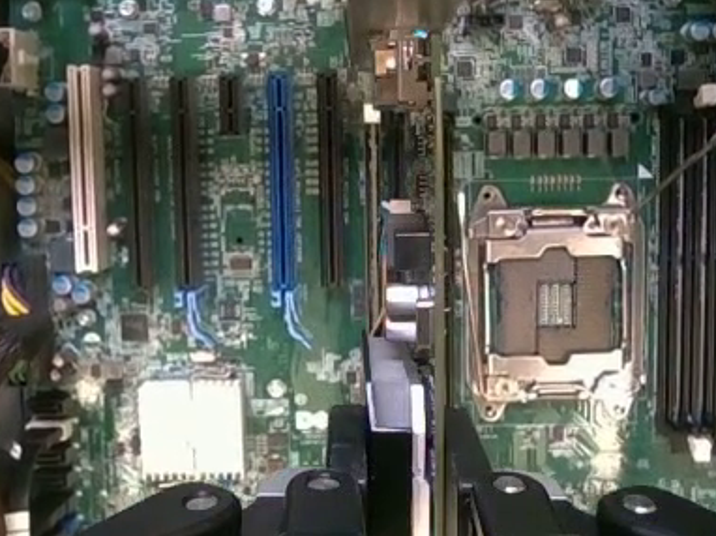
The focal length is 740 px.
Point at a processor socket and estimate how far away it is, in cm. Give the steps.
Pixel: (553, 280)
Edge pixels: (553, 209), (556, 399)
Apparent size = sqrt((556 - 553)^2 + (399 - 209)^2) = 190 px
Real size: about 8.2 cm
Depth = focal length * real size / apparent size = 740 * 8.2 / 190 = 31.9 cm
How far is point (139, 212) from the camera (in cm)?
30.8
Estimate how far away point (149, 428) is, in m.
0.32
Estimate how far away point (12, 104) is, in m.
0.31
